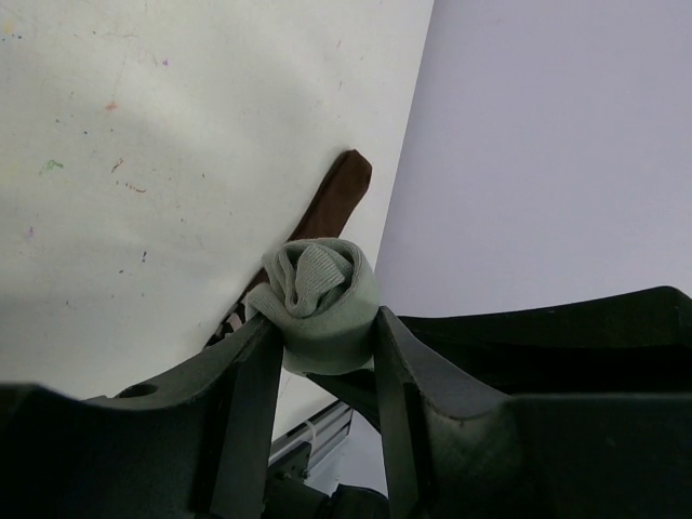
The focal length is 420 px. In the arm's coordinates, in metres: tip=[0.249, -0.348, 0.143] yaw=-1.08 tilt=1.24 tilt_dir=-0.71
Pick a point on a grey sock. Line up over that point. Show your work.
Grey sock: pixel (322, 294)
Spot straight below the gripper: (62, 248)
Error right in the image ~ -0.015 m (measured in the arm's xy plane; from this camera angle, the point appears right of the landing spot)
Error up in the image ~ 0.018 m (measured in the arm's xy plane; from this camera angle, the point appears below the landing spot)
Image right, in the arm's axes = (cos(yaw), sin(yaw)) = (cos(-1.08), sin(-1.08)) = (0.471, -0.882)
Image up, in the arm's axes = (-sin(yaw), cos(yaw)) = (0.882, 0.471)
Move = error right * image right + error up * image up = -0.015 * (0.471, -0.882) + 0.018 * (0.882, 0.471) = (0.009, 0.022) m
Goal = tip + move = (0.249, -0.348) + (0.009, 0.022) = (0.258, -0.326) m
Distance to move = sqrt(0.009**2 + 0.022**2) = 0.024 m
Already lined up (within 0.02 m)? 0.024 >= 0.02, so no
